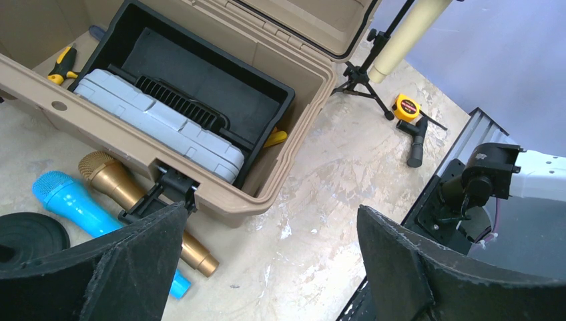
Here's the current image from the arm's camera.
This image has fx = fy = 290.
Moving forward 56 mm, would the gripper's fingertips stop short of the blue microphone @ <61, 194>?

Yes

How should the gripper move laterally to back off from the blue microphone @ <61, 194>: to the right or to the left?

right

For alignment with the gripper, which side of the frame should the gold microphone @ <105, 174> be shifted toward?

right

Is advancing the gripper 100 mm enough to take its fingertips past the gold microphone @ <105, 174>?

No

